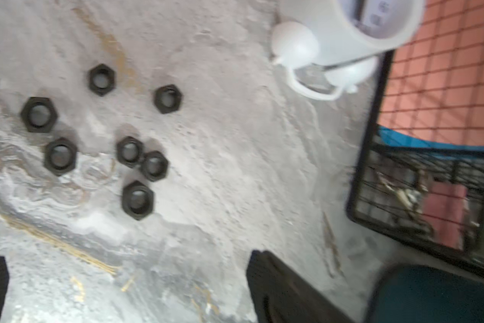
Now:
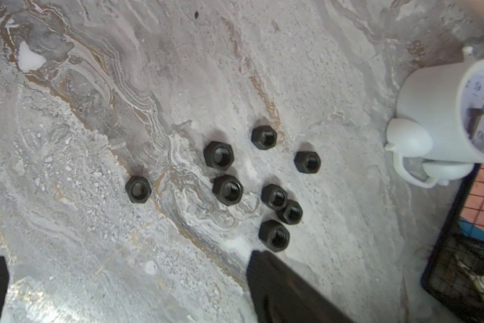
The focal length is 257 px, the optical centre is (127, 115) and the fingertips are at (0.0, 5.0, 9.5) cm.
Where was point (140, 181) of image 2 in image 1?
out of view
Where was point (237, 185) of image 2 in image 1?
[68, 148]
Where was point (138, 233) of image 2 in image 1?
out of view
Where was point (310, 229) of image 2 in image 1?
[191, 181]
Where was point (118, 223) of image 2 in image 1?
out of view
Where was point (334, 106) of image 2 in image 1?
[196, 25]
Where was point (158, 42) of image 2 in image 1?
out of view
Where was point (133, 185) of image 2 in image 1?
out of view
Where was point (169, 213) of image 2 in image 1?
out of view
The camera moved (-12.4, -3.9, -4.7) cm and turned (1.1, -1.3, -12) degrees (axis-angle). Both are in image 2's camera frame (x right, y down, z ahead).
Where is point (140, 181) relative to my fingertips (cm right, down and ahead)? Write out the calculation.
Same point in image 1: out of view, so can't triangulate
Depth by eye ≈ 19.4 cm
Right of the camera ≈ 0.9 cm
Down from the camera ≈ 4.7 cm
From the fingertips = (right, down, depth) - fingertips = (0.9, 4.7, 19.4) - (0.0, 5.0, 9.5) = (0.9, -0.3, 9.9) cm
Is that point where the fingertips would close? no
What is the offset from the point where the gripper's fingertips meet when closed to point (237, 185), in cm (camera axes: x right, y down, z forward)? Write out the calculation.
Same point in image 1: (68, 148)
Lens distortion: small
With the camera's turn undone = (68, 148) rotated by (-1.1, 1.3, 12) degrees = (68, 140)
Disparity in x = 68 - 237 = -169 px
Pixels from centre = 68 - 127 = -59 px
Depth = (focal length * move right - pixels from centre * move ahead) / disparity = (257 * (-12.4) - (-59) * (-4.7)) / (-169) = (-3186.8 - 277.3) / (-169) = -3464.1 / (-169) = 20.5 cm
Right of the camera ≈ 8.8 cm
Down from the camera ≈ 5.2 cm
From the fingertips = (right, down, depth) - fingertips = (8.8, 5.2, 20.5) - (0.0, 5.0, 9.5) = (8.8, 0.2, 11.0) cm
Is that point where the fingertips would close? no
